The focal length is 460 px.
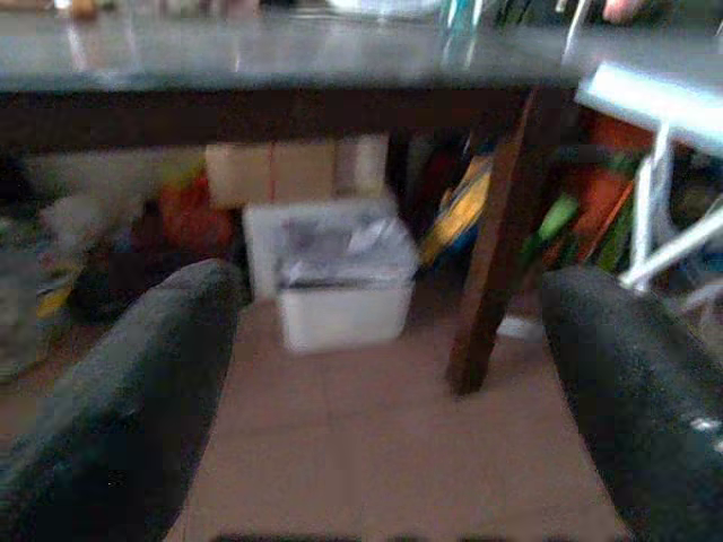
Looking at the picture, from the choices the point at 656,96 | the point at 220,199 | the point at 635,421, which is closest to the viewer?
the point at 635,421

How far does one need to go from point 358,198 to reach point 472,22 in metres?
0.49

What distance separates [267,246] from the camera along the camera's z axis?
3.699 ft

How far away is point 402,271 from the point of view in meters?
0.97

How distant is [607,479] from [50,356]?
1.25 metres

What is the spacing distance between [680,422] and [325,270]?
89.0 centimetres

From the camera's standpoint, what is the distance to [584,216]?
3.747 ft

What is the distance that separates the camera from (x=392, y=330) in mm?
1099

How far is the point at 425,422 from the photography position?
3.113ft

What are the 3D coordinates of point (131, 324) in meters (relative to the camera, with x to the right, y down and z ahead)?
(-0.037, 0.009, 0.072)

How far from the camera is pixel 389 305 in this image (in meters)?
1.04

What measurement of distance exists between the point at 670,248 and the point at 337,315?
0.64m

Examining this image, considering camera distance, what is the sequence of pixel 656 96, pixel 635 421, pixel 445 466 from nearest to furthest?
pixel 635 421, pixel 656 96, pixel 445 466

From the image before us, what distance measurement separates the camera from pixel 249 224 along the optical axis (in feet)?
3.57

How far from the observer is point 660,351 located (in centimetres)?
6.7

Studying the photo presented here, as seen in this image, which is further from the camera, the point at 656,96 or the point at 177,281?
the point at 656,96

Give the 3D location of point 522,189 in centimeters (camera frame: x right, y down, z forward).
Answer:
(24.4, -12.0, 69.6)

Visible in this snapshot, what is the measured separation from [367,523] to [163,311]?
0.84m

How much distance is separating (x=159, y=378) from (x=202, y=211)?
1.10 metres

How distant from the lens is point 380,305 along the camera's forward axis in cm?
103.2

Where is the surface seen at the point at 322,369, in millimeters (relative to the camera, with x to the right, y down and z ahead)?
(-92, 235, 1047)

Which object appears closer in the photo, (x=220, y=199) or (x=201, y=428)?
(x=201, y=428)

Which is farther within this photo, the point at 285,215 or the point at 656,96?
the point at 285,215
